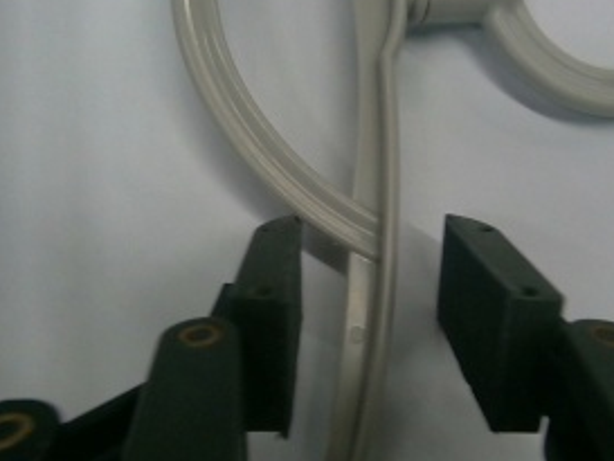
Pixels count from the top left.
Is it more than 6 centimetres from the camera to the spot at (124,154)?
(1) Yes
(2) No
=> (1)
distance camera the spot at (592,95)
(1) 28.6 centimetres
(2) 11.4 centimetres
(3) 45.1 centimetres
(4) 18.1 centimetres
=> (2)
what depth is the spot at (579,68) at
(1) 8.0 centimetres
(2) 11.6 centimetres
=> (2)
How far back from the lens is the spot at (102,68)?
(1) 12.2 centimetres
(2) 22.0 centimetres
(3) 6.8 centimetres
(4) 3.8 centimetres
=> (1)
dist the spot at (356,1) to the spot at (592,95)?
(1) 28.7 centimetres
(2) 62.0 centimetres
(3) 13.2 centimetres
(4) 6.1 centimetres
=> (4)
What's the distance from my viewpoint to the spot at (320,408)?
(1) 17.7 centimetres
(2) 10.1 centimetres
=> (2)
